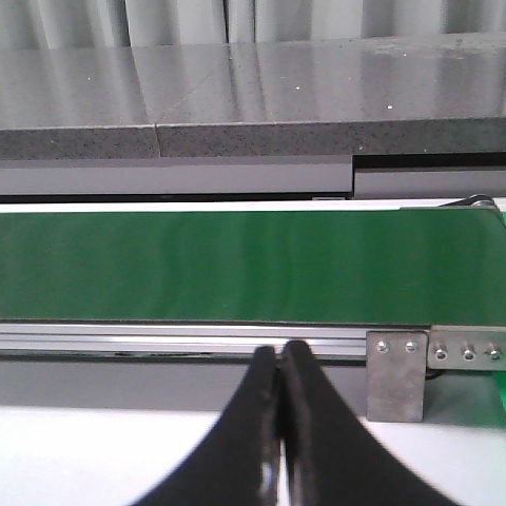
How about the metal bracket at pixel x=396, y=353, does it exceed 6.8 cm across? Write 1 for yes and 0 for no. 0
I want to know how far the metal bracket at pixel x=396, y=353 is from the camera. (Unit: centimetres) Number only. 29.8
